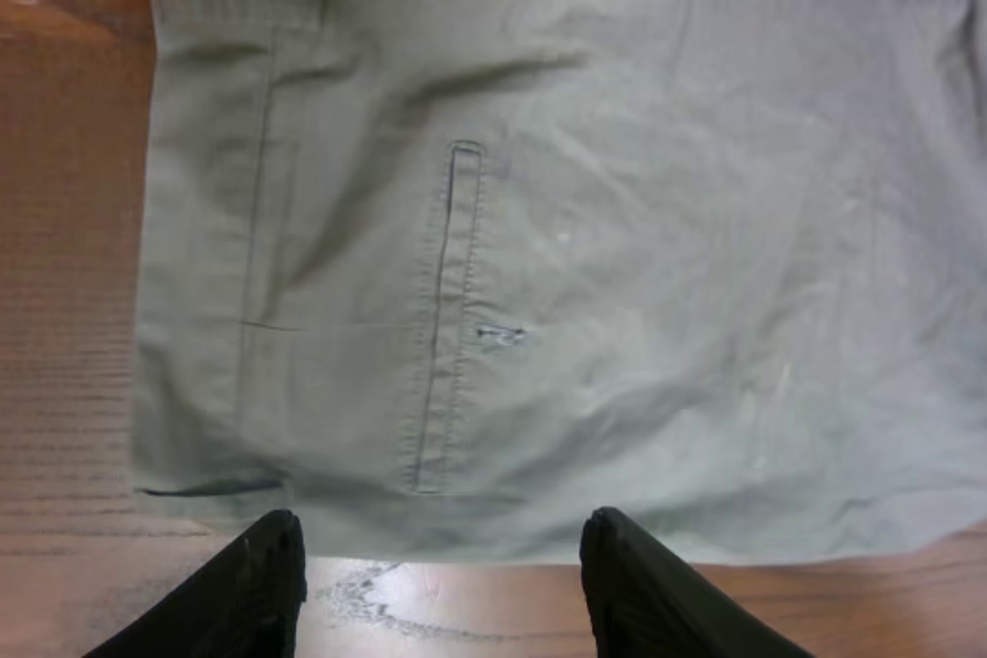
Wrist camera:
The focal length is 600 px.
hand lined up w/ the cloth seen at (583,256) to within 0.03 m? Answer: no
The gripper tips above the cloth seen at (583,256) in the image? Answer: no
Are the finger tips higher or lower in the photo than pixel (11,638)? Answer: higher
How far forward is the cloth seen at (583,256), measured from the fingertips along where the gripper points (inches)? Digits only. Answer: 6.5
